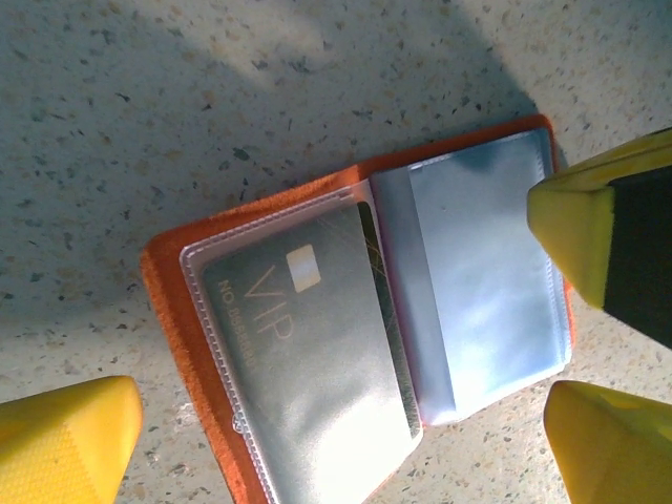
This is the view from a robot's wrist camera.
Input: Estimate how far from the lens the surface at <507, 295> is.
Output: 146 mm
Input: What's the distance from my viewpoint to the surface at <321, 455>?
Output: 121 mm
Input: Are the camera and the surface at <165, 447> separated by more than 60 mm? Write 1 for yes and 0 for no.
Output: 1
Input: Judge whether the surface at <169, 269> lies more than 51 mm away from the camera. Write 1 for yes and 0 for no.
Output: 1
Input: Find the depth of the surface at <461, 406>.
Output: 148 mm
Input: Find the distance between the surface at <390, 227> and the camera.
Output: 128 mm
